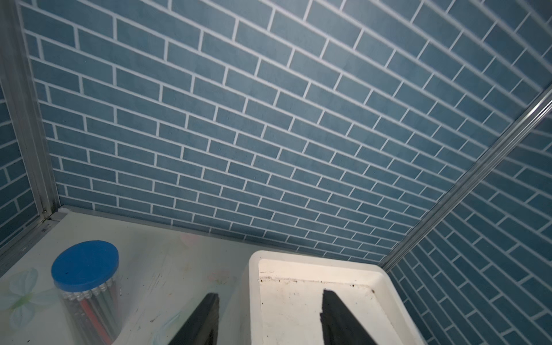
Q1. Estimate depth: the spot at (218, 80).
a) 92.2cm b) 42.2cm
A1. b

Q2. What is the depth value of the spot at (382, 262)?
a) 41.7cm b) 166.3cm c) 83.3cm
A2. c

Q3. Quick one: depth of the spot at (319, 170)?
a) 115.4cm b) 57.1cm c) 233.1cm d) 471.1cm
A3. b

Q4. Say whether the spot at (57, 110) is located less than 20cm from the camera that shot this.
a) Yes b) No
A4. b

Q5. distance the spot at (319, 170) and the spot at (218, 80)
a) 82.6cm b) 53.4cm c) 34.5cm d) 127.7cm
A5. c

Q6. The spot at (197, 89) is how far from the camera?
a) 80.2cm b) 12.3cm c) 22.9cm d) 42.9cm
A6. d

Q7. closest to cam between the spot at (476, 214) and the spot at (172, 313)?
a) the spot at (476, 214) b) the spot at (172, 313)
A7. b

